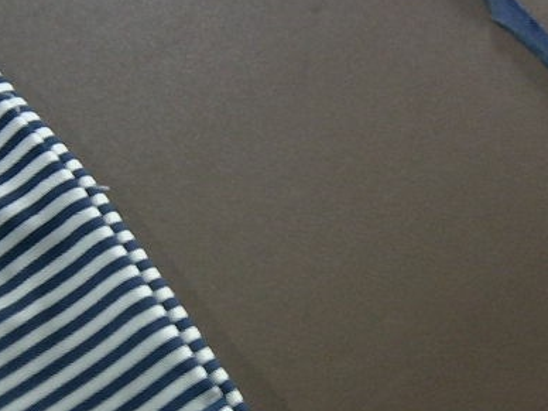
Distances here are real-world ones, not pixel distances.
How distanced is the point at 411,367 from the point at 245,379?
0.042 meters

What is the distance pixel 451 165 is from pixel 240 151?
0.058 m

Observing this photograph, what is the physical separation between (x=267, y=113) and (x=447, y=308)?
0.072 metres

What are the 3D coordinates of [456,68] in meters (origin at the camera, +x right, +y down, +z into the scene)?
(0.052, -0.039, 0.188)

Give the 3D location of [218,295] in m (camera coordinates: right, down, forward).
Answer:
(-0.015, 0.024, 0.171)

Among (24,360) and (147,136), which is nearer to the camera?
(24,360)

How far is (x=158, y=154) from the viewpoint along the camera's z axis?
18.2cm

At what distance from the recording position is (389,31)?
19.1cm

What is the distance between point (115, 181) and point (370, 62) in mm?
80

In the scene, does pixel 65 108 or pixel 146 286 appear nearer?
pixel 146 286

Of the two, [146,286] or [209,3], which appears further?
[209,3]

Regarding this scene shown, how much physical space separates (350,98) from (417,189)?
0.106 ft

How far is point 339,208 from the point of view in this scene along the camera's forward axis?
17.7cm

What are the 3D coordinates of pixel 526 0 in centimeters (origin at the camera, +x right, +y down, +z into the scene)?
(7.4, -6.0, 19.3)

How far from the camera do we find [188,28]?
0.193 meters

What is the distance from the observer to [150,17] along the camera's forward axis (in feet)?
0.637

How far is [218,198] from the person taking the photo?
0.586ft

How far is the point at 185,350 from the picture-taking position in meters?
0.161

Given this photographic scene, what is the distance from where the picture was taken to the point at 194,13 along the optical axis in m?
0.194

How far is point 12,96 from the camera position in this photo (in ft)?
0.596

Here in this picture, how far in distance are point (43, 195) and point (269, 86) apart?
0.227 ft
